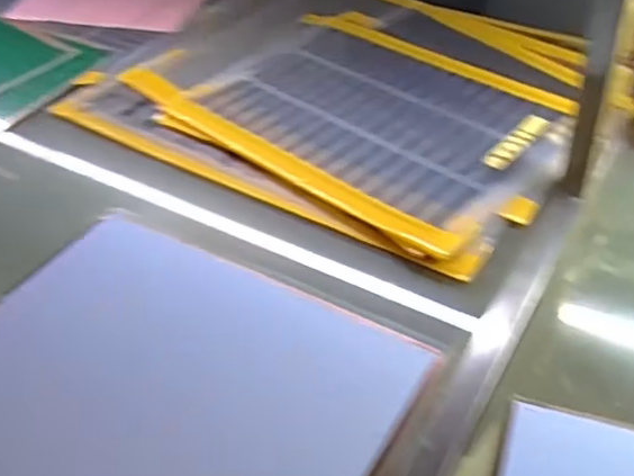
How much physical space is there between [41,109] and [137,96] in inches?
5.07

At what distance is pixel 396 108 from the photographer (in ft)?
2.69

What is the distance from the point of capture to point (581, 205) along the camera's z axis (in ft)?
2.25

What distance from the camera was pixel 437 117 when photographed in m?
0.80

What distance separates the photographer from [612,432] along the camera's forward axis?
492mm

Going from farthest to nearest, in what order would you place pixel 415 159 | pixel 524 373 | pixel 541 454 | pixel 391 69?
pixel 391 69 → pixel 415 159 → pixel 524 373 → pixel 541 454

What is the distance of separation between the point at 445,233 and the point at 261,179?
22.4cm

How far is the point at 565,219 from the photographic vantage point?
67.0 cm

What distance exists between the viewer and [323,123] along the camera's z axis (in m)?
0.80

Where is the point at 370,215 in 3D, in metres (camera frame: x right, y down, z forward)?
(0.056, -0.023, 0.667)

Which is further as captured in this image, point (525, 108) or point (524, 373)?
point (525, 108)

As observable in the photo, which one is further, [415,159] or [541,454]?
[415,159]

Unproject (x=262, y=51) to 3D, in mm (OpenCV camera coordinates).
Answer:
(-72, -258, 927)

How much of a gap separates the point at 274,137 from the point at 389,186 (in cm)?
16.6

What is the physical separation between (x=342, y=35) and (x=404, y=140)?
256mm

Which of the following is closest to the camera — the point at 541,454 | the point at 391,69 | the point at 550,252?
the point at 541,454

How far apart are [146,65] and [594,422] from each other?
728 mm

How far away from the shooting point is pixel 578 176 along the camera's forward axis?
654mm

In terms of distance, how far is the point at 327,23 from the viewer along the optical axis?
0.98 meters

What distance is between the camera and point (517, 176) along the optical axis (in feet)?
2.29

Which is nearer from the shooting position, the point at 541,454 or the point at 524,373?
the point at 541,454

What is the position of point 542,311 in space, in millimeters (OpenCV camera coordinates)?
(207, 66, 591)

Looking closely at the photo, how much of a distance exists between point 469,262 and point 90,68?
0.62 metres
